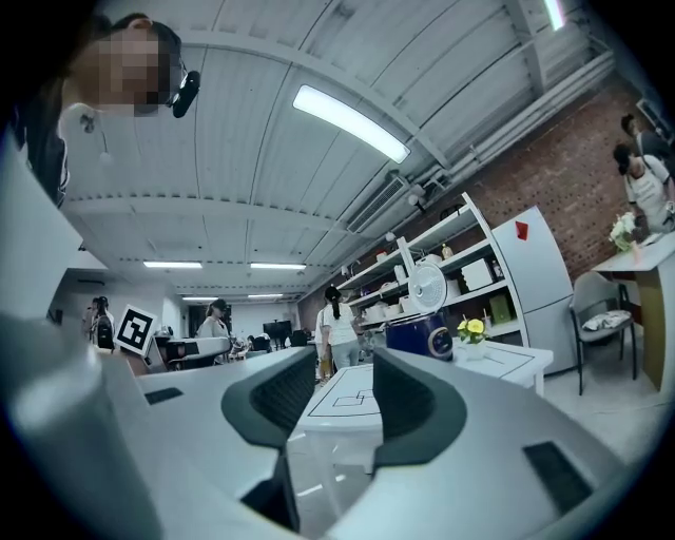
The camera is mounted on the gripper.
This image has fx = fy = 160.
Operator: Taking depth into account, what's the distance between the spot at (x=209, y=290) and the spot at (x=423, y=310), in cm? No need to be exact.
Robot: 583 centimeters
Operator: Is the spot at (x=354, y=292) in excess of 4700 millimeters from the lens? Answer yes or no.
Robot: no
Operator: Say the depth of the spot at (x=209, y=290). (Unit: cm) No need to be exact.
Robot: 424 centimeters
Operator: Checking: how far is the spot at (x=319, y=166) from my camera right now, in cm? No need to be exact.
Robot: 174 centimeters
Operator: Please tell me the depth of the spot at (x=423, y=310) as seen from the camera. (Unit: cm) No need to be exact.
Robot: 77 centimeters
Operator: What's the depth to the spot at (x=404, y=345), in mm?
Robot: 557 millimeters
